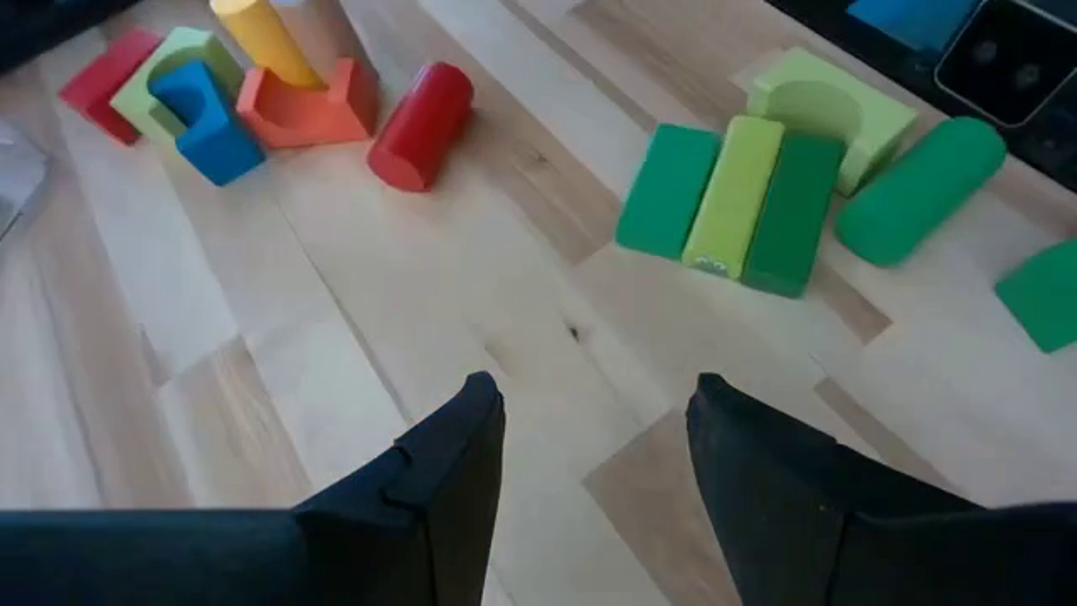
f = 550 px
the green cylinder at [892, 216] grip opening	2.8cm.
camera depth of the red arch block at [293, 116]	28.4cm.
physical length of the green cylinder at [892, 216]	6.7cm.
